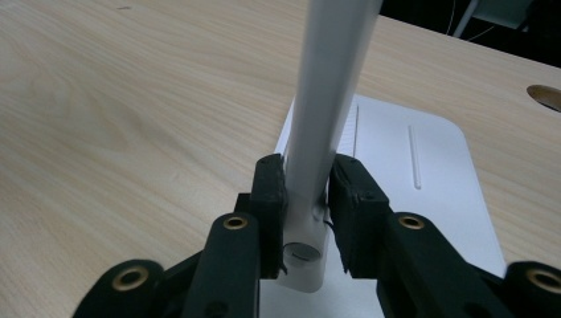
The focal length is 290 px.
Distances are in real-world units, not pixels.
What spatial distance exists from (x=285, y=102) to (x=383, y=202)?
0.165 metres

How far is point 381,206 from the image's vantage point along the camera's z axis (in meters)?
0.072

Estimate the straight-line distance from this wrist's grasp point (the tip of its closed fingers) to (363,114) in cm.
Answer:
10.2

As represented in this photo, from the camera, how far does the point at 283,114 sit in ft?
0.706

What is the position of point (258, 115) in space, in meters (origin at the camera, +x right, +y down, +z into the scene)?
(-0.016, -0.031, 0.212)

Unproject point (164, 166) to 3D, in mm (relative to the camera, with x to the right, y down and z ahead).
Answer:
(-69, 5, 172)

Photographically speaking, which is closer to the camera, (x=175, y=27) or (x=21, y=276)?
(x=21, y=276)

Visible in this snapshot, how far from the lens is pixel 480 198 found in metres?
0.159

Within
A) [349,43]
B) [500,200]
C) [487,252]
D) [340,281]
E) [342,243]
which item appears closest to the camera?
[349,43]

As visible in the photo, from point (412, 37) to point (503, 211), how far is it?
24.4cm

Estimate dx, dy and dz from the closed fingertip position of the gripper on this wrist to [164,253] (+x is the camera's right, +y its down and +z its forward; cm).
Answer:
(-6.3, 3.8, 2.3)

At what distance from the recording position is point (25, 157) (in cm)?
16.8

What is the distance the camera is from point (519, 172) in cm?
19.4

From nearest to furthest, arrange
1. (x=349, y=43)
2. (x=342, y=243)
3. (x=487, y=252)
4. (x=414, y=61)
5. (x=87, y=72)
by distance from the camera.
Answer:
(x=349, y=43)
(x=342, y=243)
(x=487, y=252)
(x=87, y=72)
(x=414, y=61)

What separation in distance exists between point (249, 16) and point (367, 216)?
1.078 feet

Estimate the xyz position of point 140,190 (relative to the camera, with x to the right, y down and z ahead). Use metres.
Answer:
(-0.077, 0.017, 0.159)

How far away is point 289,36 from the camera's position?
0.310 m

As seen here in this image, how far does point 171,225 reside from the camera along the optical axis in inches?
5.73

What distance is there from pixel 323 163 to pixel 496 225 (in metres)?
0.146

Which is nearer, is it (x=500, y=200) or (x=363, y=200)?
(x=363, y=200)

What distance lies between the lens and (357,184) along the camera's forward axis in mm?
79

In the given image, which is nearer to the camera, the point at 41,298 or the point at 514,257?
the point at 41,298

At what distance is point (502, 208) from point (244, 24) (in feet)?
0.959

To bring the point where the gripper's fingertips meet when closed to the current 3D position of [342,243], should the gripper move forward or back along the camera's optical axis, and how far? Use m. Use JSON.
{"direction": "back", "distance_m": 0.031}

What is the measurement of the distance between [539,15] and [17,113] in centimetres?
153.4

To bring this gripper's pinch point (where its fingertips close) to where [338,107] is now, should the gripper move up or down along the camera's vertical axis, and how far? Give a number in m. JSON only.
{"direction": "up", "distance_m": 0.018}

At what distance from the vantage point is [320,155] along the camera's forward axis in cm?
7.3
